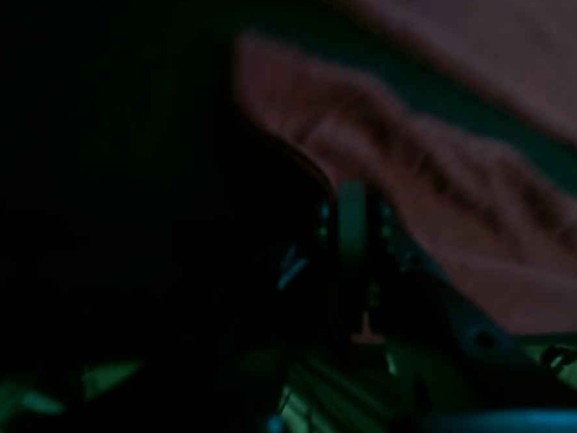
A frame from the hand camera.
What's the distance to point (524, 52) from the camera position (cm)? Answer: 16.9
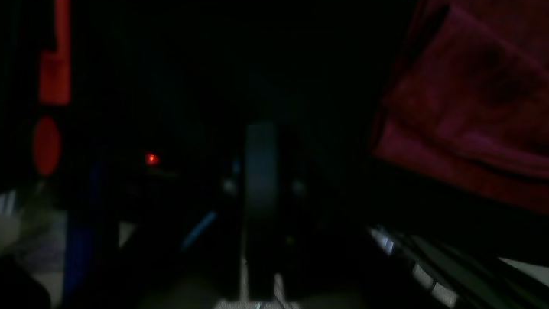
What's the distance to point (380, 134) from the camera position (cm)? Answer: 19.0
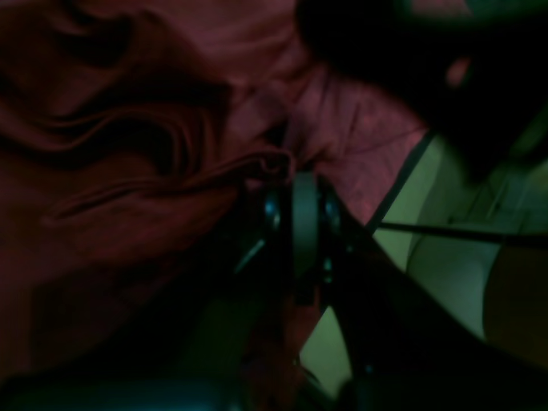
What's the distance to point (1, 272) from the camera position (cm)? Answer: 11.9
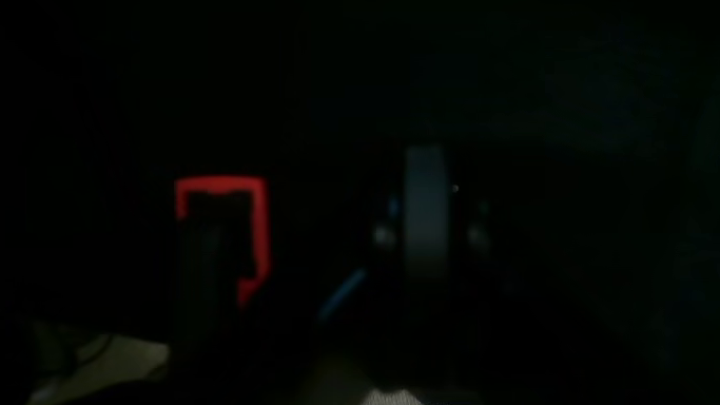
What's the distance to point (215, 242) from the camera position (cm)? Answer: 17.8
